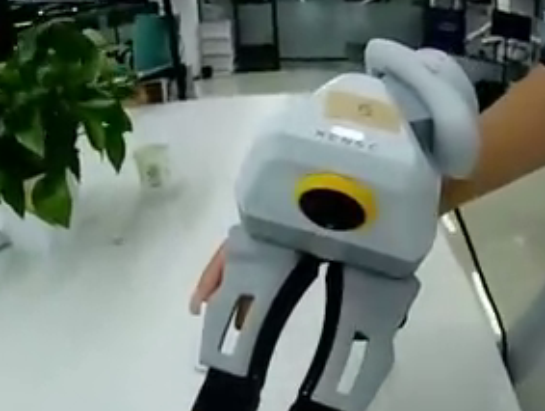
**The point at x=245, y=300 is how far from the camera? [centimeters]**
I'd estimate 16.8 cm.

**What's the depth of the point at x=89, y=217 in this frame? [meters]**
That's 0.681 m.

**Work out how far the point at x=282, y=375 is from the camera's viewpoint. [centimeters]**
Approximately 34.9 cm.

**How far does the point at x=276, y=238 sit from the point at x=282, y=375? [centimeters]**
Roughly 23.0 cm.

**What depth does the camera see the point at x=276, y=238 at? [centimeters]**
Depth: 16.7 cm.

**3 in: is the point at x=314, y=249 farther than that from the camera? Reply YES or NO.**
YES.

